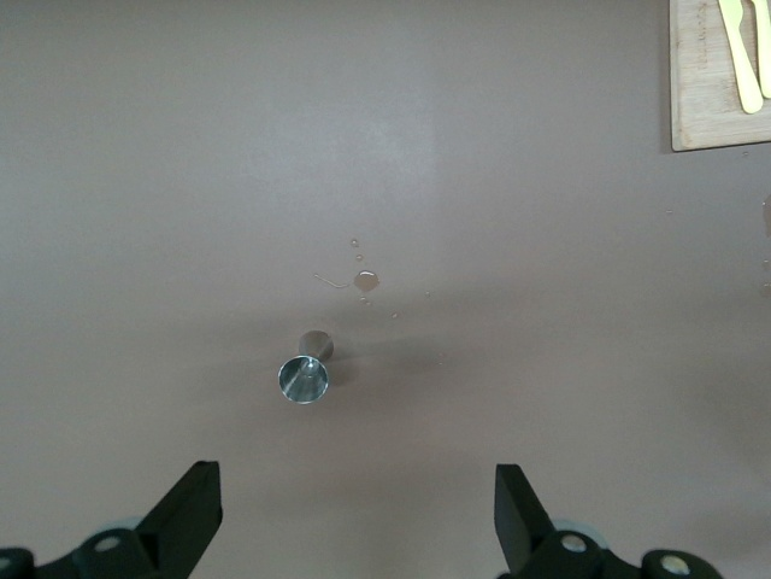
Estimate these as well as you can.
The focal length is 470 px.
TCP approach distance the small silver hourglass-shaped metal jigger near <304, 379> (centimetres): 29.2
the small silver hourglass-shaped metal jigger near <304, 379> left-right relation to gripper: left
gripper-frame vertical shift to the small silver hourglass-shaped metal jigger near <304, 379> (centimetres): down by 4.7
